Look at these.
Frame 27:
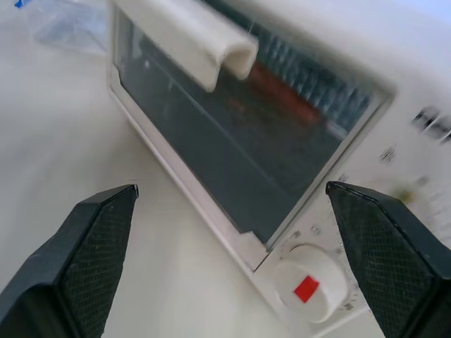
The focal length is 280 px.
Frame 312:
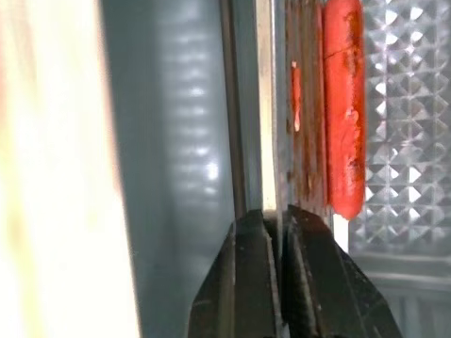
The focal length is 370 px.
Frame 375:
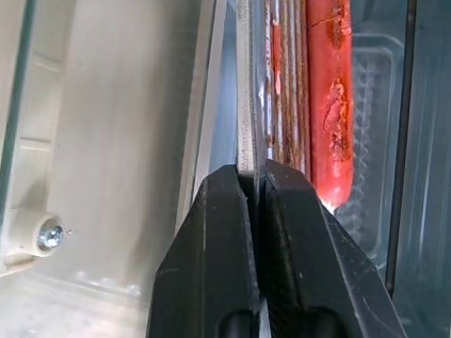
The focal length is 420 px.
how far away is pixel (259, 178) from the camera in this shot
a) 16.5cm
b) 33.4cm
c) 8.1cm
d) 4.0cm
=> c
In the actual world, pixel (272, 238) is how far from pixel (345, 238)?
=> 1.2cm
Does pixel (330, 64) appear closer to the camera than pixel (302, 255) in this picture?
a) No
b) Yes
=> a
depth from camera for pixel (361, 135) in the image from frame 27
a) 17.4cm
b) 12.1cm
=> b
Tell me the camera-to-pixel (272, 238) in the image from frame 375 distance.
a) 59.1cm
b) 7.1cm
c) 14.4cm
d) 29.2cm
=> b
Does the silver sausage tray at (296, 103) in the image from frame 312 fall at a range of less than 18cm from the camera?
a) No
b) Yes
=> b
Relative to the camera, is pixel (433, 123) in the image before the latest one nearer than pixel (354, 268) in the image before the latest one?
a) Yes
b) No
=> b
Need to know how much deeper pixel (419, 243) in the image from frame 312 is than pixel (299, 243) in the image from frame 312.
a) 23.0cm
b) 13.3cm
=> a
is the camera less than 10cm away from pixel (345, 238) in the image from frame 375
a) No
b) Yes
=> b
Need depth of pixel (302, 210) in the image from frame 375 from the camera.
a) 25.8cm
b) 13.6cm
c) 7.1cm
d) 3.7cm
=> c
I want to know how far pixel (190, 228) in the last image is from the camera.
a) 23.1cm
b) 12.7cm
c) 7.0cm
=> c
